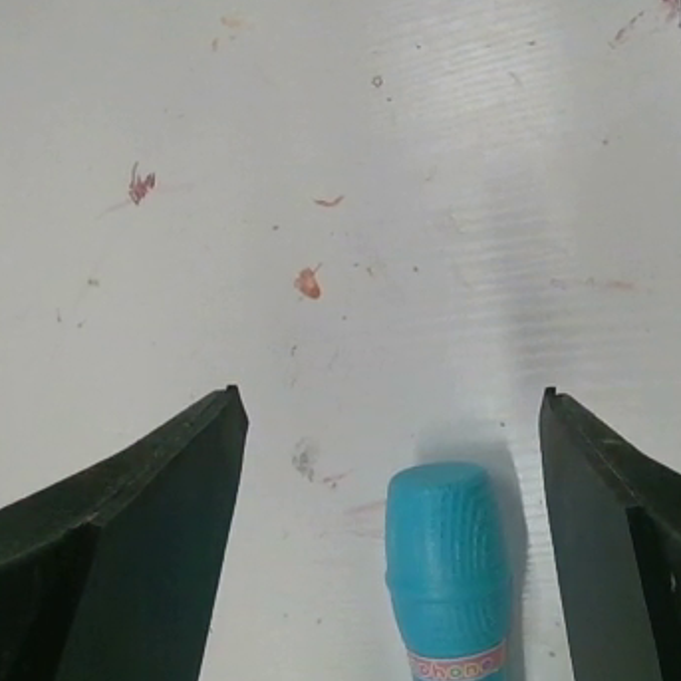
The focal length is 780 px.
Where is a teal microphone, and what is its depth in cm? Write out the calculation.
Pixel: (443, 527)
Edges: (400, 627), (509, 621)
Size in the image = sqrt((509 - 400)**2 + (627 - 621)**2) = 109 px
True size ~ 4.0 cm
Depth = focal length * true size / size in the image = 780 * 4.0 / 109 = 28.6 cm
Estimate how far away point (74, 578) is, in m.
0.078
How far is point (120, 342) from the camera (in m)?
0.350
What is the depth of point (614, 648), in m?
0.094
